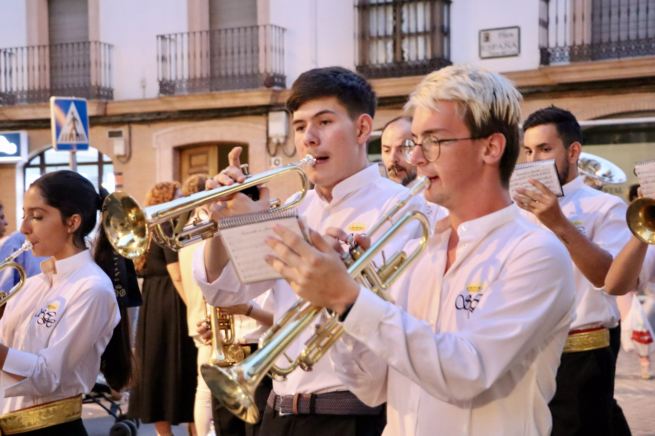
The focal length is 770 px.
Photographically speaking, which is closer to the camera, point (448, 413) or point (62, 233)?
point (448, 413)

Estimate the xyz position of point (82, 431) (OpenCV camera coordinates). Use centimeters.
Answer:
(-109, 95, 342)

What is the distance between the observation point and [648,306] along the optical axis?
26.9ft

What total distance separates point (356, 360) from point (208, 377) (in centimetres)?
46

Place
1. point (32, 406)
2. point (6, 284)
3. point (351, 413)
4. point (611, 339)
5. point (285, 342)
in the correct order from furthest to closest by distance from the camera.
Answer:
point (6, 284)
point (611, 339)
point (32, 406)
point (351, 413)
point (285, 342)

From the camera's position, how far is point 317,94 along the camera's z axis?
2984 millimetres

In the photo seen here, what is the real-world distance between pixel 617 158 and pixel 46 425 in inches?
411

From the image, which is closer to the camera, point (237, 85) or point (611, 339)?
point (611, 339)

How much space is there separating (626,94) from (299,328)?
35.5 feet

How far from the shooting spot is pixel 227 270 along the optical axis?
9.62 feet

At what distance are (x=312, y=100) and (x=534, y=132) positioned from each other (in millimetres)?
1735

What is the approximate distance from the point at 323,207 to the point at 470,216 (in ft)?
3.21

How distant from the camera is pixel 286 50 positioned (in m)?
13.6

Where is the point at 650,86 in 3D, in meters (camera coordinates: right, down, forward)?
(4.73, -1.94, 11.24)

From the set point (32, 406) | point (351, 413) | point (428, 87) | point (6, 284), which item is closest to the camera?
point (428, 87)

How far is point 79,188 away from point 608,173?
5022 mm

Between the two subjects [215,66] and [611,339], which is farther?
[215,66]

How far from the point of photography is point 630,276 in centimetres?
342

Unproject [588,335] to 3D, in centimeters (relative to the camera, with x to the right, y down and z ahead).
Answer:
(137, 62, 402)

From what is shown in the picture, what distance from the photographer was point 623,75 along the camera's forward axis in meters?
11.3

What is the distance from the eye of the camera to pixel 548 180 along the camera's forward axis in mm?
3570

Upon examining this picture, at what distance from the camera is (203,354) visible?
17.3 feet

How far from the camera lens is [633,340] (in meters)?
7.66
